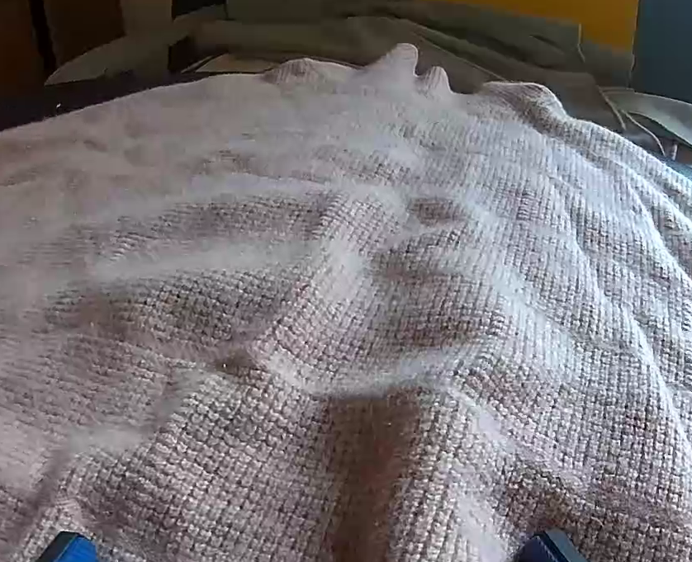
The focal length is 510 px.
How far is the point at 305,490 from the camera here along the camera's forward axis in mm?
110

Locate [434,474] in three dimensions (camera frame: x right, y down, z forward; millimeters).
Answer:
(20, 41, 103)

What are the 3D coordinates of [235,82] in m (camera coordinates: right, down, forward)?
(-0.074, -0.143, 0.332)

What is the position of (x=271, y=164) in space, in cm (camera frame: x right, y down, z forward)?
(-3.4, -5.5, 23.1)

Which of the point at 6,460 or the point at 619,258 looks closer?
the point at 6,460

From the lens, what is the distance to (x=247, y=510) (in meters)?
0.106

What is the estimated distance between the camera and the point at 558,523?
0.339 ft

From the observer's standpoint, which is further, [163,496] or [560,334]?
[560,334]

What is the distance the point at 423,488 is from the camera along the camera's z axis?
100 mm

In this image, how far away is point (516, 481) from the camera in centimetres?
11.0

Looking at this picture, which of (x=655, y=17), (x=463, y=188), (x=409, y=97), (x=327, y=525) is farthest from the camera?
(x=655, y=17)

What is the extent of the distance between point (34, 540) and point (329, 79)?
0.310 m

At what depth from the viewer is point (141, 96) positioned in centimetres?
32.5

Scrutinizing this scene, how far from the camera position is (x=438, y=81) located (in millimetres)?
325

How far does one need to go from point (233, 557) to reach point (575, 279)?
146 millimetres

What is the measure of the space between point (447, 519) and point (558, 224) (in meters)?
0.144

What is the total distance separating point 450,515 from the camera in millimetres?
97

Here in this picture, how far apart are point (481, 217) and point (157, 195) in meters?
0.139

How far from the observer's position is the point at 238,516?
0.342 ft

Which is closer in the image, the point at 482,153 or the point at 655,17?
the point at 482,153

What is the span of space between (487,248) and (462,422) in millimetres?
83

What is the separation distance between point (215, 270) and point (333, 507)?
9.1cm

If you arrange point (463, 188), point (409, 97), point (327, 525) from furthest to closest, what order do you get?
point (409, 97) → point (463, 188) → point (327, 525)
